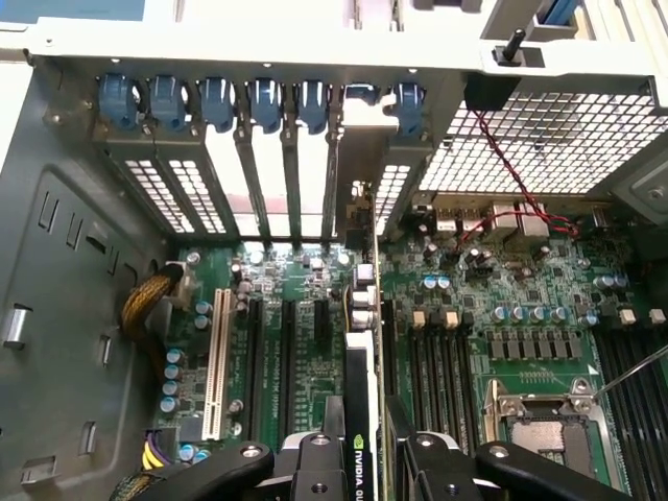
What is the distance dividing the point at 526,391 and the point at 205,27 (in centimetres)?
25.9

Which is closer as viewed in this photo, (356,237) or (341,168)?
(341,168)

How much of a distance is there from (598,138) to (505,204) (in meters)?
0.071

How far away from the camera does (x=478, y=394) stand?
25.1 centimetres

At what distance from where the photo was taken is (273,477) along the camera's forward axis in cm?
10.0

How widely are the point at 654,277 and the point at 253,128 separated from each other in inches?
11.05

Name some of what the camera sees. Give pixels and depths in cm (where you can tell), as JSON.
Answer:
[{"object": "CPU socket", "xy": [543, 419], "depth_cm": 24.7}, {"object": "green motherboard", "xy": [501, 314], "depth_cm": 26.6}, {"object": "gpu", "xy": [360, 419]}]

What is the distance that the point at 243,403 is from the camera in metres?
0.242

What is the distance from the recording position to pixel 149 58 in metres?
0.141

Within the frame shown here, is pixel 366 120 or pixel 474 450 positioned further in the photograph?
pixel 474 450

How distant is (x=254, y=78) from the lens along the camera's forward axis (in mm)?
168

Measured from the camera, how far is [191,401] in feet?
0.787

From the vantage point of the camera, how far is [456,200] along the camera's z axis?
269 millimetres

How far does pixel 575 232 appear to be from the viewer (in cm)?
29.1

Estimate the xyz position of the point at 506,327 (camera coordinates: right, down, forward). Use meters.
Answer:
(0.114, 0.047, 0.268)

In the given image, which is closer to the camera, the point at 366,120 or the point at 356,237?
the point at 366,120

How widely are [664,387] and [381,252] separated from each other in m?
0.199

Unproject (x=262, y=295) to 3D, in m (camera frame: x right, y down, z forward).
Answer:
(-0.046, 0.026, 0.266)
